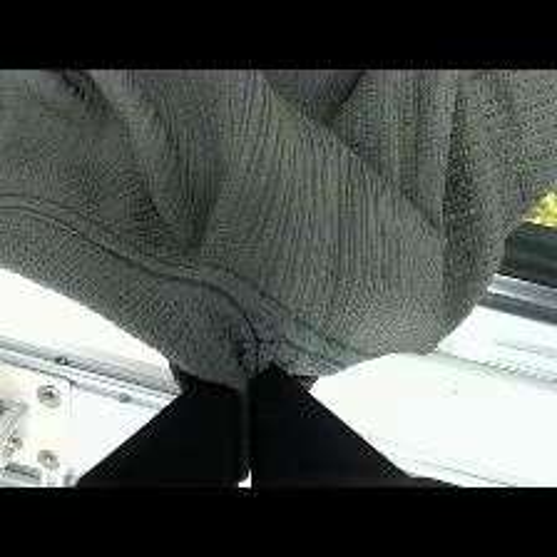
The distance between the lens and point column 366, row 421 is 41cm.
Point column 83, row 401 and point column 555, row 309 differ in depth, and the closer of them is point column 555, row 309.
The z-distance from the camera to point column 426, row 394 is 39cm.
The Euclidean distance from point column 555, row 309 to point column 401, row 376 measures 10cm.
